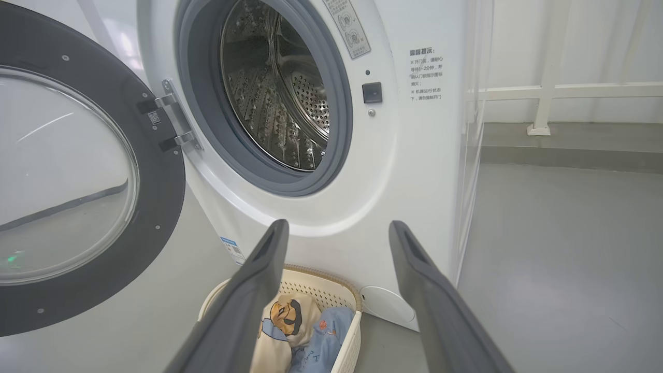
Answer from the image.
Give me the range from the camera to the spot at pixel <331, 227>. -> about 45.3 centimetres
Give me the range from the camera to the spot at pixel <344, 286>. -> about 48.7 centimetres
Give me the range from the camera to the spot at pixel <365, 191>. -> about 37.3 centimetres
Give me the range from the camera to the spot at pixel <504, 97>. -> about 95.8 centimetres
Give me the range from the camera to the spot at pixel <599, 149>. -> about 79.2 centimetres
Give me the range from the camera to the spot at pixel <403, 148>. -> about 29.2 centimetres
